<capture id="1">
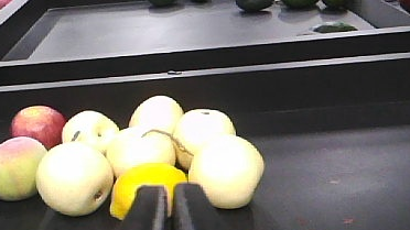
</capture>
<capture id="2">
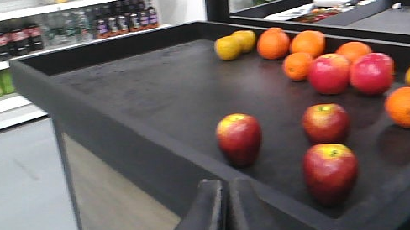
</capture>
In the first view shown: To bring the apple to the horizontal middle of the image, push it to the right.
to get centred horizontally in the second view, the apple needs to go left.
